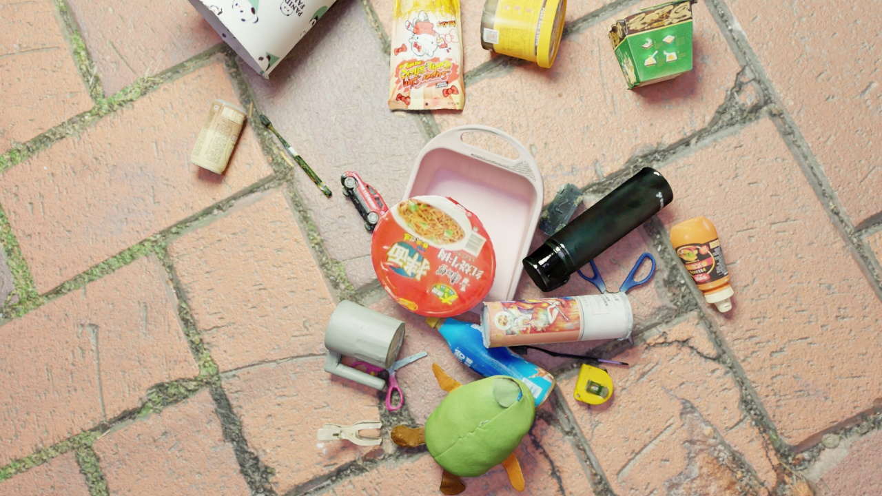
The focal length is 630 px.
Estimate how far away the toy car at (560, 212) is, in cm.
100.2
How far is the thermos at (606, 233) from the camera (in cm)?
96.6
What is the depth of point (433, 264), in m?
0.922
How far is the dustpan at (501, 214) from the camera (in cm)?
96.6
